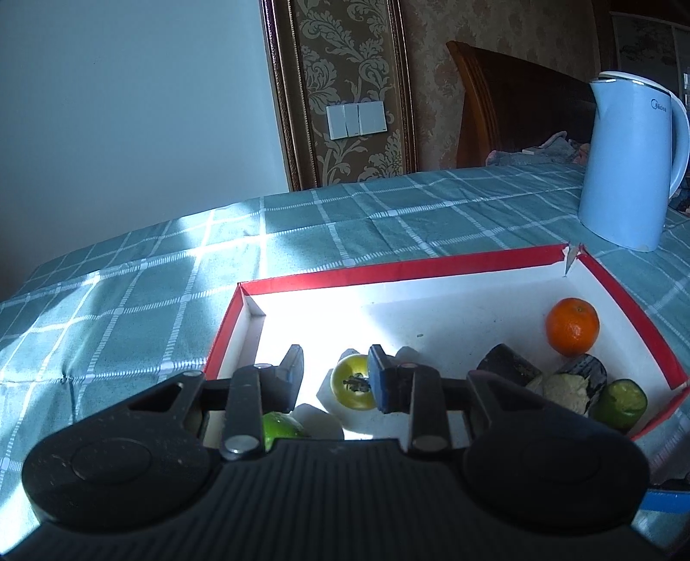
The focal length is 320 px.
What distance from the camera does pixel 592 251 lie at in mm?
299

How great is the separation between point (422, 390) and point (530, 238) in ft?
1.133

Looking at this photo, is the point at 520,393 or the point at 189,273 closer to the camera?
the point at 520,393

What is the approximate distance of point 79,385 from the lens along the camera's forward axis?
0.691ft

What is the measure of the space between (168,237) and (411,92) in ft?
2.493

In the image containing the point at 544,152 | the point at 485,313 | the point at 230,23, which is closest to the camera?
the point at 485,313

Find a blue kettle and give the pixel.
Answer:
(629,159)

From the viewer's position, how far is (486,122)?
879mm

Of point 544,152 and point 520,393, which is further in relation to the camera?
point 544,152

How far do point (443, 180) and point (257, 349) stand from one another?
17.89 inches

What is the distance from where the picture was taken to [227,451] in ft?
0.186

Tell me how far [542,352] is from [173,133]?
802 mm

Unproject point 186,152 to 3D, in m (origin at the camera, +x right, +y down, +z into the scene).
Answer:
(-0.361, -0.289, 0.678)

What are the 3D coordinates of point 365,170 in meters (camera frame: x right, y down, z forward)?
(0.078, -0.282, 0.852)

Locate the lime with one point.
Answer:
(280, 425)

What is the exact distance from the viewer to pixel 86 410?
0.187 m

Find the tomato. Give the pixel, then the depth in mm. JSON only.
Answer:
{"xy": [351, 384], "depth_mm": 165}

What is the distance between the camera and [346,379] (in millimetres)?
167

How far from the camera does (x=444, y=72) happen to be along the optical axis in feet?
2.926

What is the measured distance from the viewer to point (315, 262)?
1.148ft
